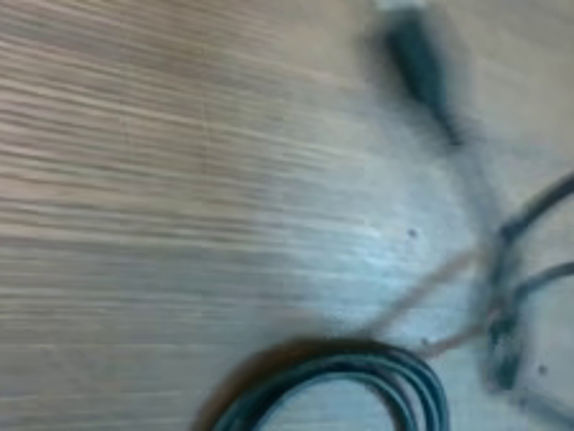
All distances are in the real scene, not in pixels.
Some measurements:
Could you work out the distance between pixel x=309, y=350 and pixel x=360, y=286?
Roughly 3.0cm.
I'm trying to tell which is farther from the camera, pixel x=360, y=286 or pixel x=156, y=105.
Pixel x=360, y=286 is deeper.
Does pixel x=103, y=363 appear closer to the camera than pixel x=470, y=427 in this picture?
yes
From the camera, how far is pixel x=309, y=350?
Pixel x=309, y=350 sits about 29.5cm away.
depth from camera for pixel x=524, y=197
Looks like 34.4cm.
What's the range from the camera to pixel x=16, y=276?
Its depth is about 24.3cm.
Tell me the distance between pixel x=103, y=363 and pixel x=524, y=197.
Roughly 18.5cm in a straight line.
